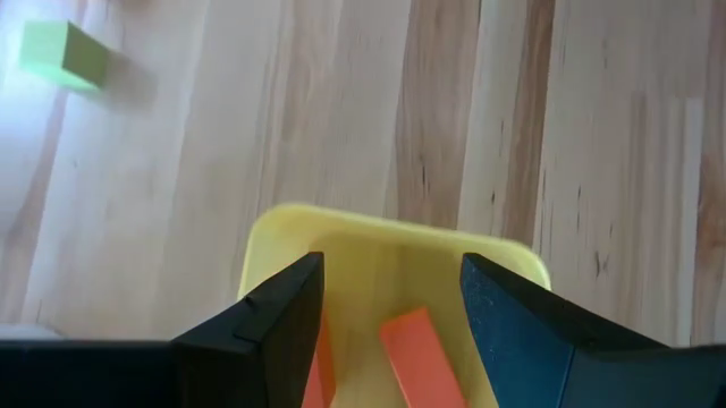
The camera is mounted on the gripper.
Viewing this photo upside down, on which side of the orange block at column 424, row 374 does the light green block at column 64, row 56 appear: left or right?
=> right
Which direction should a lid resting on the light green block at column 64, row 56 be shifted in the image to cover the orange block at column 424, row 374 instead, right or left?
=> right
If your eyes travel down the frame, which of the light green block at column 64, row 56 or the orange block at column 424, row 374 is the final one they meet?
=> the orange block
